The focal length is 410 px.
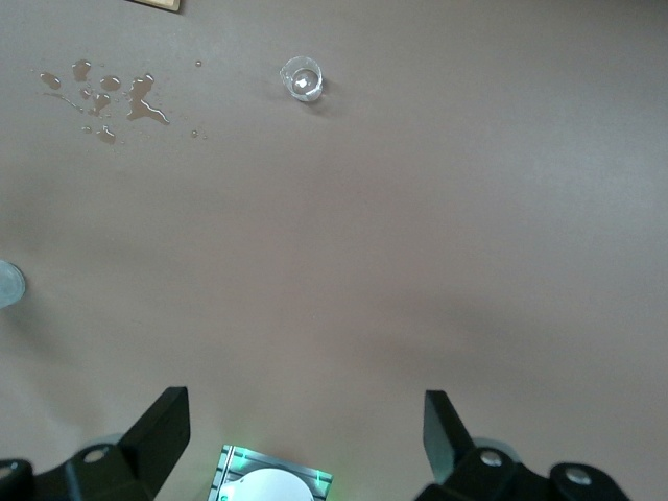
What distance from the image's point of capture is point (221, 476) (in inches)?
27.60

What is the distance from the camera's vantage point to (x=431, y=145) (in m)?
0.56

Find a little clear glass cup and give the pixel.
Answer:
[301, 78]

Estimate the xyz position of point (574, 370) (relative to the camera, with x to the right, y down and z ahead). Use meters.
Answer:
(0.374, 0.185, 0.630)

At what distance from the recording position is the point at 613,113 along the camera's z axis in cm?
54.4

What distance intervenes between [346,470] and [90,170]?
0.63 m

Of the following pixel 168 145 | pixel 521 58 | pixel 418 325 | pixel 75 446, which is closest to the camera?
pixel 521 58

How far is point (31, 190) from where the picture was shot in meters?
0.60

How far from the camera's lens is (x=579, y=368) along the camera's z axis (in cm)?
63.0

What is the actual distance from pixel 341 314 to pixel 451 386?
0.21m

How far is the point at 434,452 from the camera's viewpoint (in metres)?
0.13

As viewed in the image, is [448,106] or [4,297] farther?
[4,297]

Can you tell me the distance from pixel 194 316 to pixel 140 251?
0.426 feet

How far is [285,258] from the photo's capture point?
607 millimetres

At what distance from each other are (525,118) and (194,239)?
19.80 inches

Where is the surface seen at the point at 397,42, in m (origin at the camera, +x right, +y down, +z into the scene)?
(0.080, -0.280, 0.534)

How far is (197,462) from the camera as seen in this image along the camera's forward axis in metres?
0.69

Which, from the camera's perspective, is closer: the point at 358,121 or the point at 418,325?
the point at 358,121
